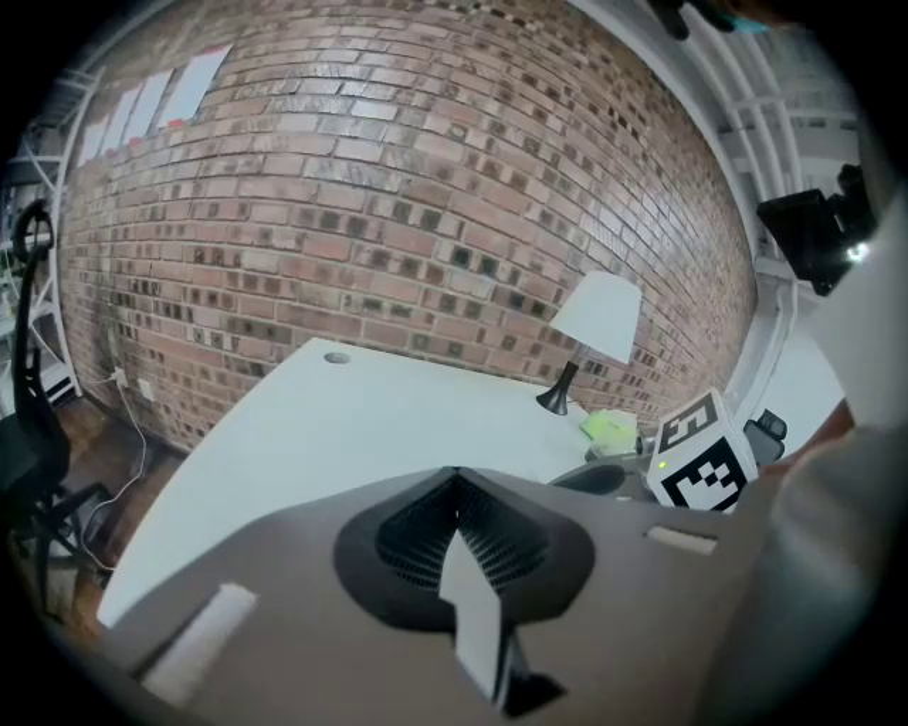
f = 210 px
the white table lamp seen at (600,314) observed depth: 39.7 centimetres
